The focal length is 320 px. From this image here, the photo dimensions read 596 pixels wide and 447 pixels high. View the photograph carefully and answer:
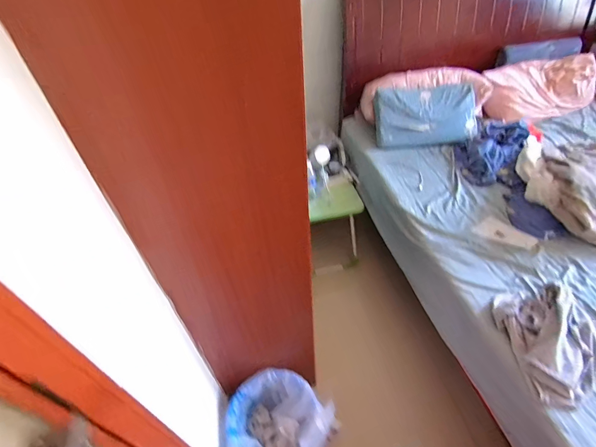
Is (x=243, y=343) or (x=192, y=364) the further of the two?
(x=243, y=343)

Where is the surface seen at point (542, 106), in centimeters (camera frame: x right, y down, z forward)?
(147.0, -70.0, 189.9)

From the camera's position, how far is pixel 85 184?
44.3 centimetres

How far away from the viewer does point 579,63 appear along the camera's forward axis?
1.873 meters

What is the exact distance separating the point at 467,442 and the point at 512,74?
1.994m

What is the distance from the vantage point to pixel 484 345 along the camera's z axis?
858mm

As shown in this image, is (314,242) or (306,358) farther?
(314,242)

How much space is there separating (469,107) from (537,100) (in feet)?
1.919

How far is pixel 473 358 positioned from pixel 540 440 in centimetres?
23.9

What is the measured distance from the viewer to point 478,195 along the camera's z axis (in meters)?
1.332

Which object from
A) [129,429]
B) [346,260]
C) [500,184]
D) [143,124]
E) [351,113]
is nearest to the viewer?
[129,429]

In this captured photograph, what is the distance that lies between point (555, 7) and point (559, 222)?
1.683 m

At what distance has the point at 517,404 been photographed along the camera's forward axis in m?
0.744

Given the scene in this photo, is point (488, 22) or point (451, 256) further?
point (488, 22)

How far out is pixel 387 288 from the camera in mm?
1588

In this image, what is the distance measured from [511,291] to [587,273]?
0.923 ft

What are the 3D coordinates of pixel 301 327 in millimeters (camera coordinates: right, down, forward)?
(10, 311, 933)

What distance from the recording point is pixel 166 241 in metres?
0.632

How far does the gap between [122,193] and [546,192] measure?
4.419 feet

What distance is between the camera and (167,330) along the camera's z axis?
703mm

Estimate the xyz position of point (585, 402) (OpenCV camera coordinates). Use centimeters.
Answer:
(67.0, 41.8, 69.9)

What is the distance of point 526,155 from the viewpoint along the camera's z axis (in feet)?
4.541

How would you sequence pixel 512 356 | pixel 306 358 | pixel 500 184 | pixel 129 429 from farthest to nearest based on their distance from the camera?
1. pixel 500 184
2. pixel 306 358
3. pixel 512 356
4. pixel 129 429
